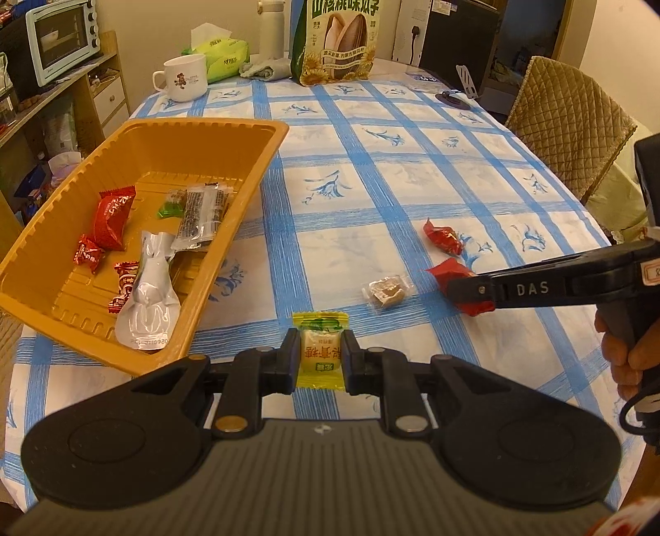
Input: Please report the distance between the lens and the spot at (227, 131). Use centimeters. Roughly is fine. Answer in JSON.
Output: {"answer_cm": 30}
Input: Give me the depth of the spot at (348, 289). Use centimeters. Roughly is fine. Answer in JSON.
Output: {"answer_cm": 25}
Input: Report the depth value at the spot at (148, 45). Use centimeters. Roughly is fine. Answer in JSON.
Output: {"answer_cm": 90}
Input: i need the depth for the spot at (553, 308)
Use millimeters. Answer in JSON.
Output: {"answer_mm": 250}
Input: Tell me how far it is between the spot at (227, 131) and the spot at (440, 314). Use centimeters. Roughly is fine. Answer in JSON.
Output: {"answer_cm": 28}
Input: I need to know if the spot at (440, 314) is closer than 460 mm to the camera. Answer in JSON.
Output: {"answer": true}
